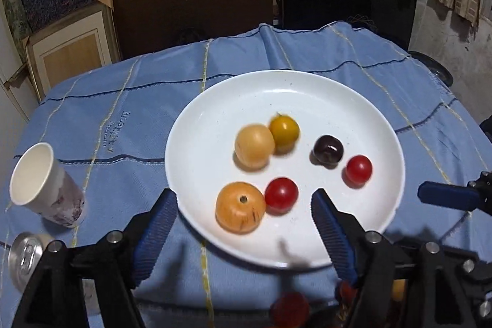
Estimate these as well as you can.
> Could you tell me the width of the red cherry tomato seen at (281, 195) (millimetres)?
It's about 30 millimetres across.
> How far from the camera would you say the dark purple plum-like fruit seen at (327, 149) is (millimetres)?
About 215 millimetres.
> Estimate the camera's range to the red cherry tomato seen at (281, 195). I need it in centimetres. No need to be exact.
The red cherry tomato seen at (281, 195) sits about 18 centimetres away.
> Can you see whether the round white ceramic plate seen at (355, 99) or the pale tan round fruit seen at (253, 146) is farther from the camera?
Looks like the round white ceramic plate.
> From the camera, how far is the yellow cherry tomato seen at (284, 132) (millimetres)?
The camera is 224 millimetres from the yellow cherry tomato seen at (284, 132).
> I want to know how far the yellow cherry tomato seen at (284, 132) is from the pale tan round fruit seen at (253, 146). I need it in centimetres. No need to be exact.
My estimate is 4 centimetres.
